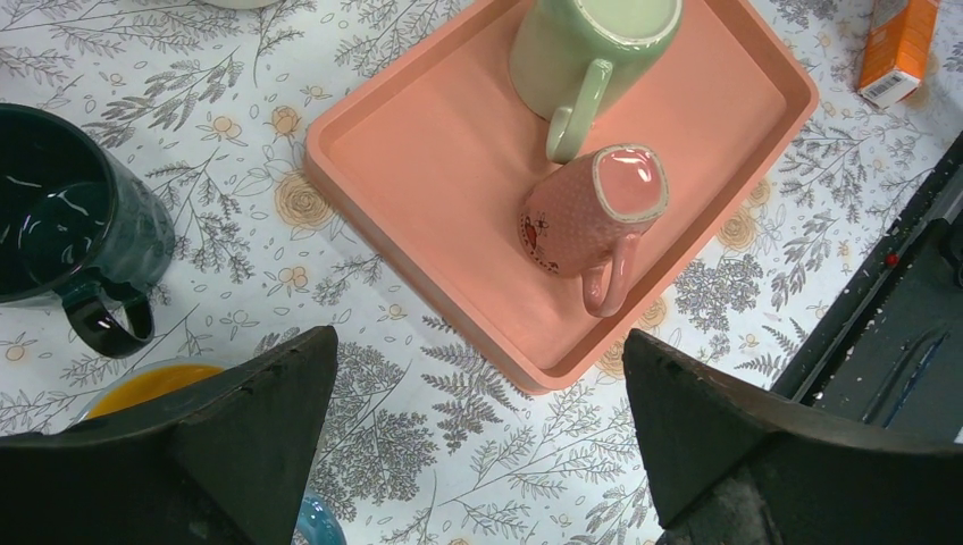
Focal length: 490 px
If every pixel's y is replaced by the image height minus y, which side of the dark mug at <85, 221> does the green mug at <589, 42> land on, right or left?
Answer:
Right
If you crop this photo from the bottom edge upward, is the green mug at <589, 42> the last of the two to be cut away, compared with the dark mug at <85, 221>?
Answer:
Yes
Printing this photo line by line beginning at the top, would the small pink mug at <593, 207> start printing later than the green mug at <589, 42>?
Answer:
Yes
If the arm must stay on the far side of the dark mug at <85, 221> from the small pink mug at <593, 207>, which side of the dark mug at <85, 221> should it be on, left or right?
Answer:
Left
